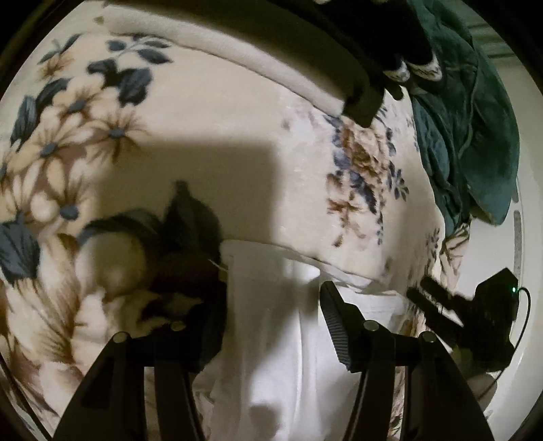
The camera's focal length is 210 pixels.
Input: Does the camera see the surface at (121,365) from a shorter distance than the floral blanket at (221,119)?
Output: Yes.
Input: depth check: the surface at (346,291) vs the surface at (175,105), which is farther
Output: The surface at (346,291).
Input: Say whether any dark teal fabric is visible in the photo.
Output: Yes, there is dark teal fabric near the upper right.
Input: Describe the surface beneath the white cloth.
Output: The white cloth is on beige or pinkish fabric printed with flowers and dark leaves.
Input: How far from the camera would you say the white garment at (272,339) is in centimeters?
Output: 12.1 cm.
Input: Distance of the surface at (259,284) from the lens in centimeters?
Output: 12.2 cm.
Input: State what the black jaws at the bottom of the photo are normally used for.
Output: They are normally used for gripping and picking up objects.
